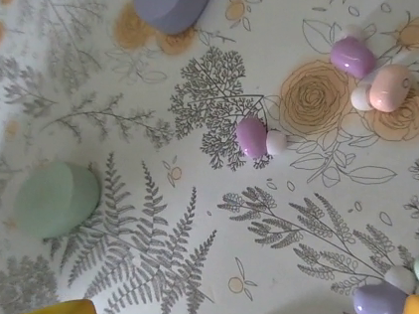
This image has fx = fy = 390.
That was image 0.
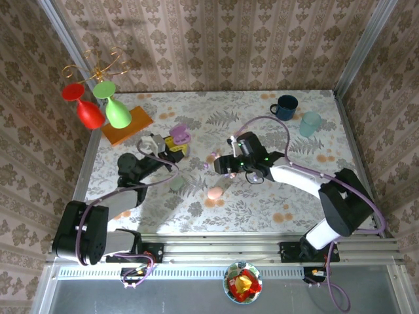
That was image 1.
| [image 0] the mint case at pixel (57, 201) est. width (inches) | 2.0 |
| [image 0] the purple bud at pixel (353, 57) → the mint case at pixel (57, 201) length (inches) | 7.4 |
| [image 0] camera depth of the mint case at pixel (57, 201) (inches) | 9.3 |
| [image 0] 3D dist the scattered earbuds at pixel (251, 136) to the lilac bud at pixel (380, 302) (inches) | 3.8 |
